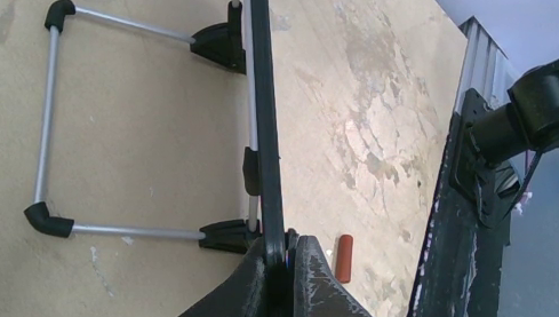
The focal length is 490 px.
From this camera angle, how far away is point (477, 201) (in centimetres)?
55.6

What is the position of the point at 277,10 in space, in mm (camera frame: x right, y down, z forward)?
(-1, -146, 492)

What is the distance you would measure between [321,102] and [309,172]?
3.32 inches

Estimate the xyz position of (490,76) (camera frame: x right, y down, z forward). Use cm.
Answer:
(33.8, -13.1, 76.0)

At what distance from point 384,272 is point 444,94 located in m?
0.310

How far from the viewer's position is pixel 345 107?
1.617 ft

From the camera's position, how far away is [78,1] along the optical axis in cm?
35.3

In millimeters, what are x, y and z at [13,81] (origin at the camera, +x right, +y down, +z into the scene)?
(-157, -45, 302)

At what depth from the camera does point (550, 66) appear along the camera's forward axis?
515 millimetres

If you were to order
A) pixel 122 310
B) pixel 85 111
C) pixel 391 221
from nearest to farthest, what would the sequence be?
1. pixel 122 310
2. pixel 85 111
3. pixel 391 221

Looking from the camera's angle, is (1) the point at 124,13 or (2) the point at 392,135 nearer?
(1) the point at 124,13

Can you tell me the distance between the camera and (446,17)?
75.2 centimetres

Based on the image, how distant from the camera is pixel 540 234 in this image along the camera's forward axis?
2.106ft

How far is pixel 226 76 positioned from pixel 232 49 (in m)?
0.029

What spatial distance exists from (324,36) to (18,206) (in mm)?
348

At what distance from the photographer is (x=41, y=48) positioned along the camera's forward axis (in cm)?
32.2

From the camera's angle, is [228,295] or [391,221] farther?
[391,221]

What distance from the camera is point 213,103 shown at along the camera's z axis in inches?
15.36

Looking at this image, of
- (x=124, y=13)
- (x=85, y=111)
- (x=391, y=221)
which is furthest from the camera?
(x=391, y=221)

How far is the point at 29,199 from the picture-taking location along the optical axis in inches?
11.00

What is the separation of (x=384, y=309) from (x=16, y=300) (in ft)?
0.901

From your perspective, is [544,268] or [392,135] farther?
[544,268]

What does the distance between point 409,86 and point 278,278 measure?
0.521 metres
